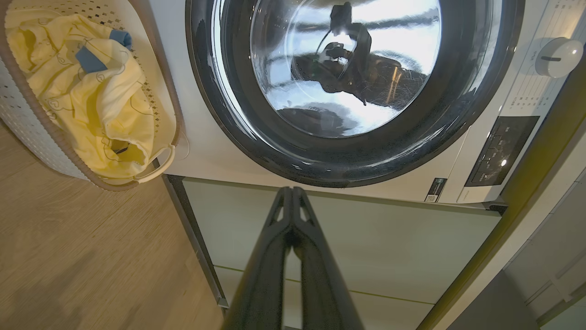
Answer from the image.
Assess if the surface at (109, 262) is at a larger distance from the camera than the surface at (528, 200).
Yes
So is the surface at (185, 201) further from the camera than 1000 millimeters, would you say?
No
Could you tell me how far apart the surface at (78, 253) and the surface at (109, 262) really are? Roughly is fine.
I'd say 84 millimeters.
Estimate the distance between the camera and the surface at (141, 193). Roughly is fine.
570 millimeters or so.
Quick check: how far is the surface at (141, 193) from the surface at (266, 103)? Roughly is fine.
Roughly 418 millimeters in a straight line.
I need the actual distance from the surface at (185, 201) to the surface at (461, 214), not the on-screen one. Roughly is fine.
706 millimeters
